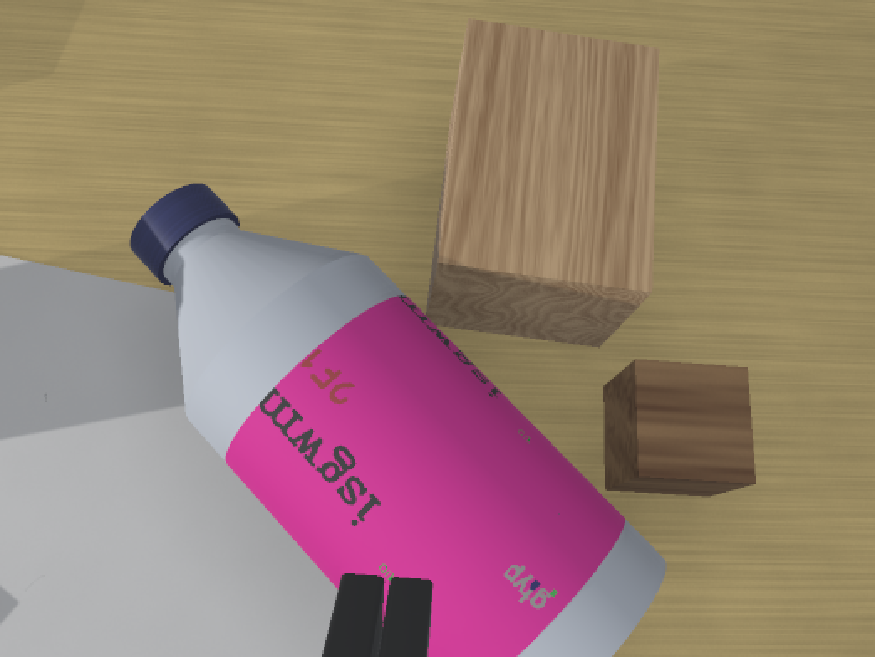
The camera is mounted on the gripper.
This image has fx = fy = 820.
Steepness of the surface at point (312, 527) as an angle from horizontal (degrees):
58
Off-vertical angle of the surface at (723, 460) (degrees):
90
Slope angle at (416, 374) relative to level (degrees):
25
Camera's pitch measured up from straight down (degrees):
18
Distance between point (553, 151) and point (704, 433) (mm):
96
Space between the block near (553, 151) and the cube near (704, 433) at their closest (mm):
14
